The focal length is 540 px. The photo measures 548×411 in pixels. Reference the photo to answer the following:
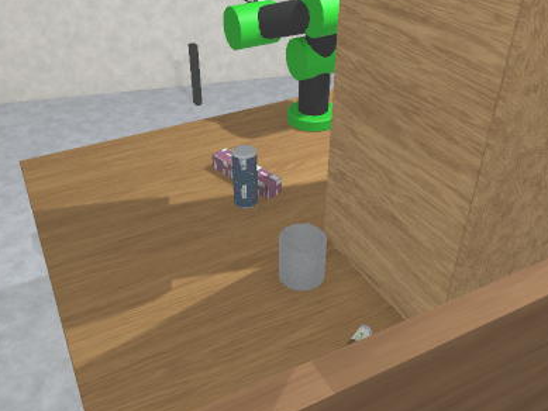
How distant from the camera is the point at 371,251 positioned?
3.170 ft

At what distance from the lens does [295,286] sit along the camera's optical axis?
981mm

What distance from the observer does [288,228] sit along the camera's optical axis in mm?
993

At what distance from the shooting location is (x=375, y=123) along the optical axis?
0.849 metres

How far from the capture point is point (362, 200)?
0.945 m

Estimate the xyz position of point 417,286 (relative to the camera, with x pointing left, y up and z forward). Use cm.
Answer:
(-22.7, -12.7, 87.0)

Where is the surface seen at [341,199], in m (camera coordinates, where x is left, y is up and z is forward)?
(-0.125, 0.012, 1.009)

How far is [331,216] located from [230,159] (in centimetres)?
33.6

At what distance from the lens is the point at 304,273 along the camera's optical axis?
0.960 meters

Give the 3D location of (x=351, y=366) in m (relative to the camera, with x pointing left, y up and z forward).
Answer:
(-0.036, -0.074, 0.255)

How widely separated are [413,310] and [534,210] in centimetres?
24.6

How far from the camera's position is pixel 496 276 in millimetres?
831

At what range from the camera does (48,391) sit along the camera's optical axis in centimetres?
154.1

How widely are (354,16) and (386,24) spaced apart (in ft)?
0.255

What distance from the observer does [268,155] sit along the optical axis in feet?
4.515
